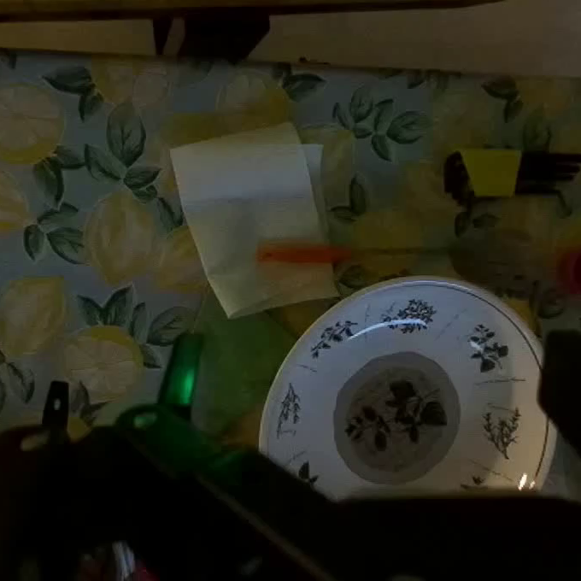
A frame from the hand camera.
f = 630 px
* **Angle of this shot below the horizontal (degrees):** 73
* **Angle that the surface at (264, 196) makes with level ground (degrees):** 3
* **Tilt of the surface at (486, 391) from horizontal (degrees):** 25
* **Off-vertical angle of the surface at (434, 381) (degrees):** 89
